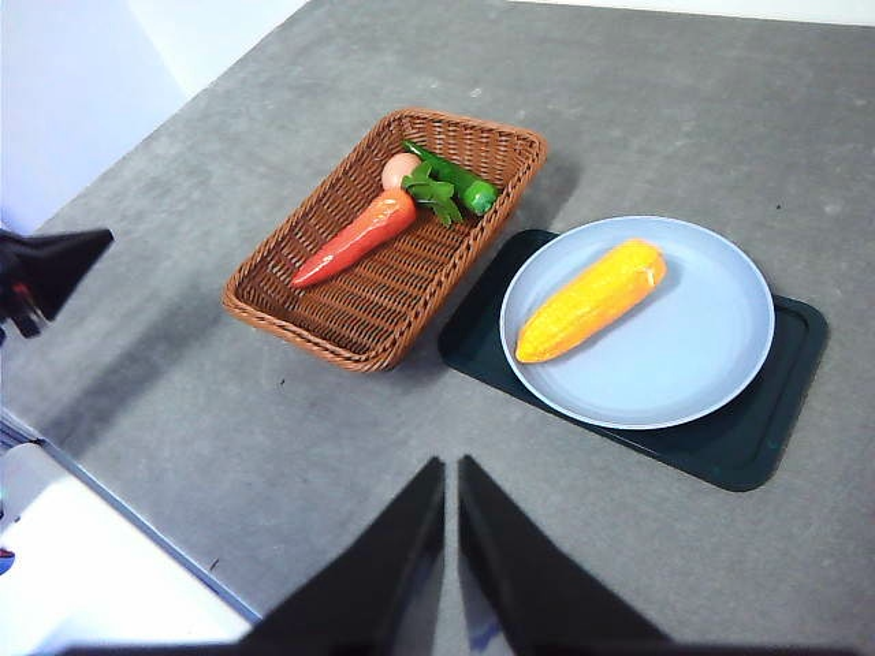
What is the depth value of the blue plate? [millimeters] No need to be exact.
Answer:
The camera is 458 mm from the blue plate.
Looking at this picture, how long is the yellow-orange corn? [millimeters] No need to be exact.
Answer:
close to 135 mm
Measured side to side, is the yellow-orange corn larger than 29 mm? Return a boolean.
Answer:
true
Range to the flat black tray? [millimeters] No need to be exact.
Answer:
The flat black tray sits about 405 mm away.
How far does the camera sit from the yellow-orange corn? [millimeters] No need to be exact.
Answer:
I'd estimate 461 mm.
